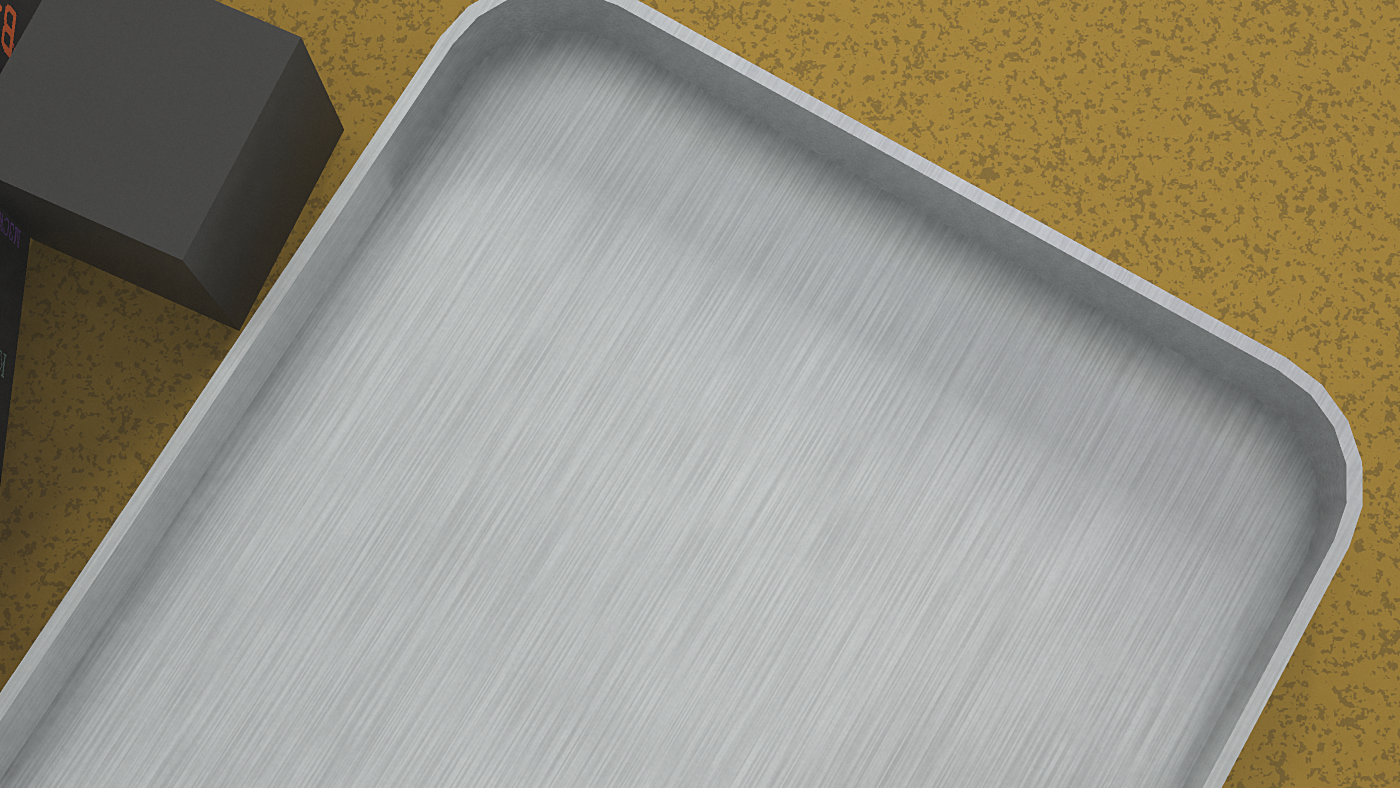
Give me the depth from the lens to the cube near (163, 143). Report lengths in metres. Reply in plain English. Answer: It's roughly 0.373 meters from the lens.
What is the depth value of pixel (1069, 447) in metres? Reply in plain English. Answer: Estimated at 0.402 meters.
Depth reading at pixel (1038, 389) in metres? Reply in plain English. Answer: Maybe 0.405 meters.
